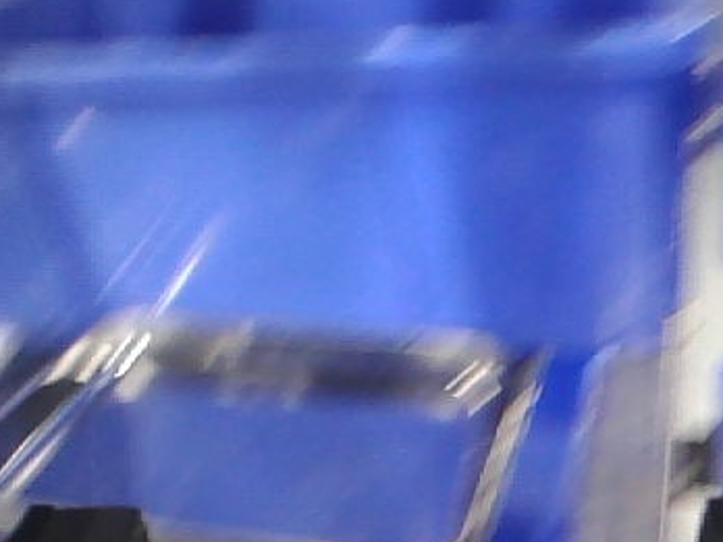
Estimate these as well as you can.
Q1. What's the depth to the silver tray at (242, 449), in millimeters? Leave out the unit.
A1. 522

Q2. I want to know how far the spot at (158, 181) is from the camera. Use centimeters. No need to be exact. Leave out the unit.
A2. 54

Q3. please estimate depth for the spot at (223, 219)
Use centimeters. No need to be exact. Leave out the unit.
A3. 54

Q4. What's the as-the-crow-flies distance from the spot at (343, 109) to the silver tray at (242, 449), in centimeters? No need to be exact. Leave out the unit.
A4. 18

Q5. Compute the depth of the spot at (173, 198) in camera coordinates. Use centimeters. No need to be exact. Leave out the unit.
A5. 55

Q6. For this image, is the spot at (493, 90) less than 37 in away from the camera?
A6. Yes

